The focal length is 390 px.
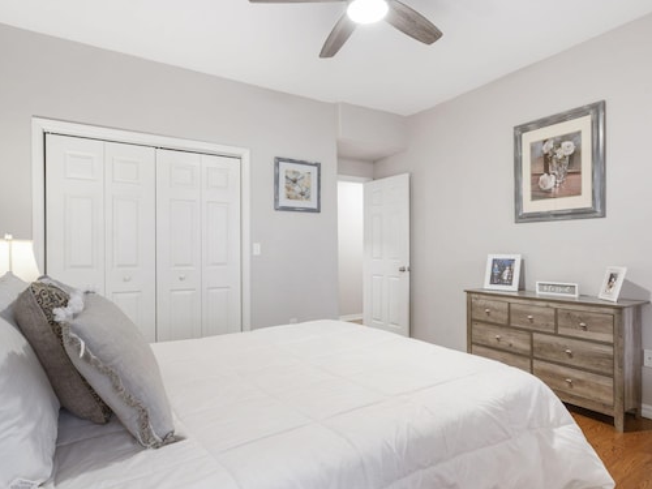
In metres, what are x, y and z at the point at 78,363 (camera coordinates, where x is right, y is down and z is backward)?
(-0.60, 0.29, -0.96)

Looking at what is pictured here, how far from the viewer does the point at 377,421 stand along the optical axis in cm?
112

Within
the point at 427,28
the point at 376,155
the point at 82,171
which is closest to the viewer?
the point at 427,28

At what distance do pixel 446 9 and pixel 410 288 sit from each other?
287 cm

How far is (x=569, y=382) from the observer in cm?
264

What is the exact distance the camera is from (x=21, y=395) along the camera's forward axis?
2.89 ft

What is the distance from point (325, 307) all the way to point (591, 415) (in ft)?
7.89

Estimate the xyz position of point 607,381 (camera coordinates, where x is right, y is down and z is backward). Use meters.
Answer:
(1.78, 0.87, -2.46)

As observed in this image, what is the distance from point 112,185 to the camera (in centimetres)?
318

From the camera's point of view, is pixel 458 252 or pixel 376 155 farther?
pixel 376 155

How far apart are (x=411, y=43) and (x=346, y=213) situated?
12.6 ft

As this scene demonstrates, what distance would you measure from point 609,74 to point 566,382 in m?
2.20

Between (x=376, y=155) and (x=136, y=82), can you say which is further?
(x=376, y=155)

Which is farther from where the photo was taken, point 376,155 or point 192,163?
point 376,155

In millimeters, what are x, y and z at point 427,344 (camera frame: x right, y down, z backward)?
(502, 499, -1942)

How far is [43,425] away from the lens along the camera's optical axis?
911 mm

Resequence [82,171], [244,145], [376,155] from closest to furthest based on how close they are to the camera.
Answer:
[82,171], [244,145], [376,155]

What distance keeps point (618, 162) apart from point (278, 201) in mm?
2769

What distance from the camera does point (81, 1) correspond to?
251 centimetres

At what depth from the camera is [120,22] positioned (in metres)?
2.74

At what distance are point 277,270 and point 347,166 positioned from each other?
6.21 ft

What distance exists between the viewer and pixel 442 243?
416 centimetres

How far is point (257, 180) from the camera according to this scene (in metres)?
3.77
